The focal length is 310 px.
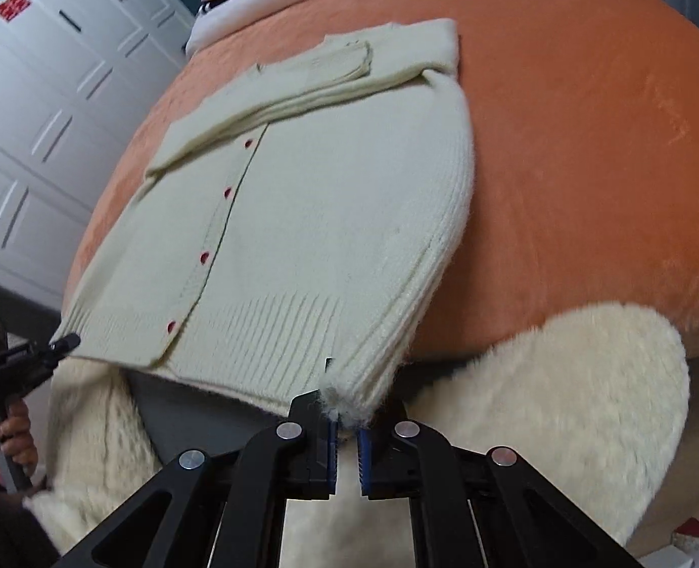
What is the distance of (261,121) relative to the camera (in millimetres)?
272

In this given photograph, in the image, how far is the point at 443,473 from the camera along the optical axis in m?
0.063

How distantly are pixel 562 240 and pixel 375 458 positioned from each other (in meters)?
0.189

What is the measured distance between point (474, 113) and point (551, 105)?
3.26 inches

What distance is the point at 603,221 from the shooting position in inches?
6.58

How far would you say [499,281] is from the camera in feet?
0.608

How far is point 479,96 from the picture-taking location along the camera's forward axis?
0.825ft

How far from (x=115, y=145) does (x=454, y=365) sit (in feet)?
5.394

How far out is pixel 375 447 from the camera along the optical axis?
7.8 centimetres

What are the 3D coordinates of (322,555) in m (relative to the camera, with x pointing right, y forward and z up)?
(-0.018, 0.154, -0.185)

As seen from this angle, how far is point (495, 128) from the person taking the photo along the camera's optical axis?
0.230 m

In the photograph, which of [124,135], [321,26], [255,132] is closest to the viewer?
[255,132]

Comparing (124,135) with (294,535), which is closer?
(294,535)

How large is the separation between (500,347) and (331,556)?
17.9 centimetres

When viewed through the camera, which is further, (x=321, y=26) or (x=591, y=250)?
(x=321, y=26)

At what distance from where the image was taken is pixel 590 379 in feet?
0.455

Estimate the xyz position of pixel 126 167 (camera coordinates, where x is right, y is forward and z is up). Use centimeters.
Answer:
(-54.4, 58.2, 29.1)

